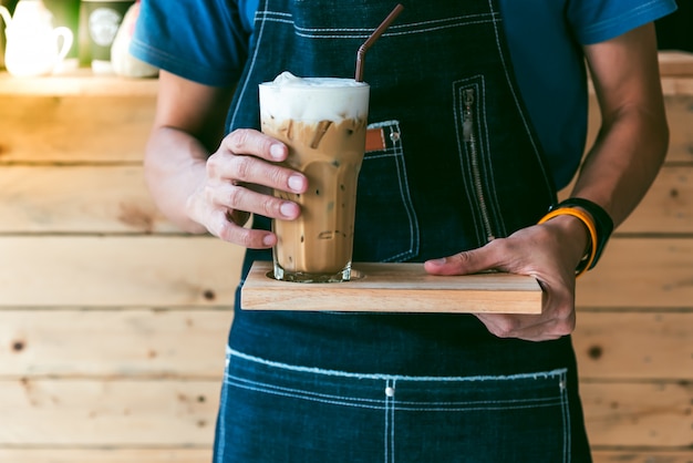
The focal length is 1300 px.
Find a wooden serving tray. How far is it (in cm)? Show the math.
Position in the image: (394, 292)
Endpoints: (241, 290), (540, 292)
Size in pixels = sqrt((540 - 241)^2 + (292 - 290)^2) = 299 px
Physical size: about 22.5 cm
Depth = focal length * physical size / size in pixels = 1300 * 22.5 / 299 = 97.8 cm
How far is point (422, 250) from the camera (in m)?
1.15
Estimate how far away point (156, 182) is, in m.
1.25
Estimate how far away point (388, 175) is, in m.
1.15
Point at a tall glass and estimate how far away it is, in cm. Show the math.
Position in the image: (326, 168)
Endpoints: (317, 78), (319, 281)
Size in pixels = sqrt((319 - 317)^2 + (281 - 78)^2) = 203 px
Physical size: about 16.0 cm
Depth = focal length * physical size / size in pixels = 1300 * 16.0 / 203 = 102.5 cm
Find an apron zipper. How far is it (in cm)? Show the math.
Position in the image: (475, 160)
Endpoints: (465, 90), (488, 240)
Size in pixels = sqrt((488 - 465)^2 + (240 - 90)^2) = 152 px
Physical size: about 13.5 cm
Depth = focal length * physical size / size in pixels = 1300 * 13.5 / 152 = 115.5 cm
